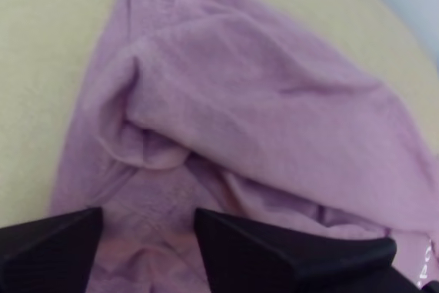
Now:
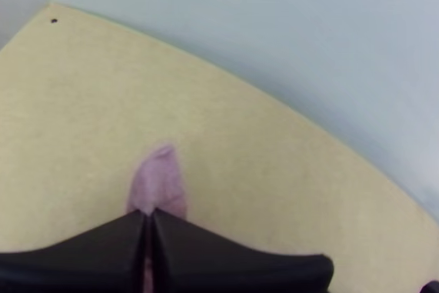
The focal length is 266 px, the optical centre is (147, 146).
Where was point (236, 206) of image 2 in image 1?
out of view
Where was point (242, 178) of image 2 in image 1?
out of view
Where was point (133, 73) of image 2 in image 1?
out of view
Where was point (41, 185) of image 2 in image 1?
out of view
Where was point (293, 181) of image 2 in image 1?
out of view
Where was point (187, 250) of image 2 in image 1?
on the gripper
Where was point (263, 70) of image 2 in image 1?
out of view
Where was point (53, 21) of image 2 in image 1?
out of view
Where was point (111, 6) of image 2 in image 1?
out of view
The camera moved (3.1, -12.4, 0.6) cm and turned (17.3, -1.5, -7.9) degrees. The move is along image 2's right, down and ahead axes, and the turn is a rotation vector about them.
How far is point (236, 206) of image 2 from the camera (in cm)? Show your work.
In image 1: out of view, so can't triangulate
Depth ≈ 19.0 cm
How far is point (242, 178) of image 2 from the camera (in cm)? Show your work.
In image 1: out of view, so can't triangulate
Depth ≈ 20.0 cm
